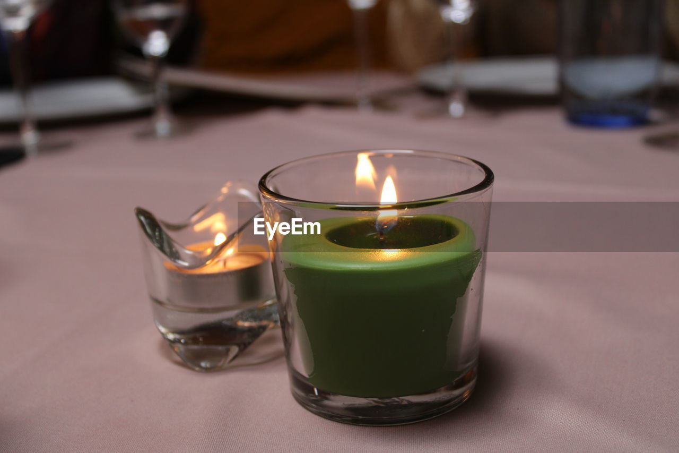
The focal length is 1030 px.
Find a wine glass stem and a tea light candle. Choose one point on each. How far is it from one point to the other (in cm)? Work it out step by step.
Wine glass stem: at (22, 88), depth ≈ 84.2 cm
Tea light candle: at (220, 278), depth ≈ 38.2 cm
Gap in the image plane ≈ 25.3 cm
Depth gap = 84.2 - 38.2 = 46.0 cm
Straight-line distance = sqrt(gap in the image plane^2 + depth gap^2) = sqrt(25.3^2 + 46.0^2) = 52.5 cm
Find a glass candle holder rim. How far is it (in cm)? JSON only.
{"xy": [377, 204], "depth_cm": 31.6}
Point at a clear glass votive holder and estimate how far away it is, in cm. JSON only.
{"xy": [380, 280], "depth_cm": 32.6}
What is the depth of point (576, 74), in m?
0.776
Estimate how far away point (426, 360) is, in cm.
33.7
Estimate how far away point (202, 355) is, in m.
0.388
